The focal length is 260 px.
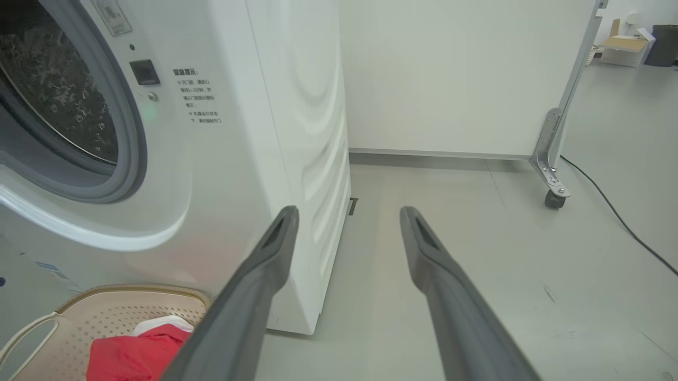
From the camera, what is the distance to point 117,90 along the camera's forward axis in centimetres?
23.9

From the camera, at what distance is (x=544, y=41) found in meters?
0.599

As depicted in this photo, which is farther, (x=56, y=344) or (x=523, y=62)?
(x=523, y=62)

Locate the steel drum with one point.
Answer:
(59, 90)

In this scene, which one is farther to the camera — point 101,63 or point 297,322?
point 297,322

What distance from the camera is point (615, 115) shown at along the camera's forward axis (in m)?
1.155

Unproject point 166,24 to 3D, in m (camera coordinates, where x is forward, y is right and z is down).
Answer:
(0.185, -0.122, -0.134)

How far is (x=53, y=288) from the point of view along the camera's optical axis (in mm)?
600

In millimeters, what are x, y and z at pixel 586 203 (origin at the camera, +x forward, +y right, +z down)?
(698, 712, -10)

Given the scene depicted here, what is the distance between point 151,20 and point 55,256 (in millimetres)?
506

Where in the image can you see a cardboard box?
(624,45)

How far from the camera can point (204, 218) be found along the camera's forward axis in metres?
0.302

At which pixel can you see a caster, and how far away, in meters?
(553, 198), 0.669 meters

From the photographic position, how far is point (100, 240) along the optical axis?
0.386 meters

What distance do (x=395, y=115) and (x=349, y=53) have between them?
0.720ft

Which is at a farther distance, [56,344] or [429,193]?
[429,193]

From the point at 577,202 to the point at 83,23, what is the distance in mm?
1040

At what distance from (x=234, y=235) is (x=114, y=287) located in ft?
0.954

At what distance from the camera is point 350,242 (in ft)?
2.182

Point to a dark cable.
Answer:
[624, 227]

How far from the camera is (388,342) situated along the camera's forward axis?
1.515 feet
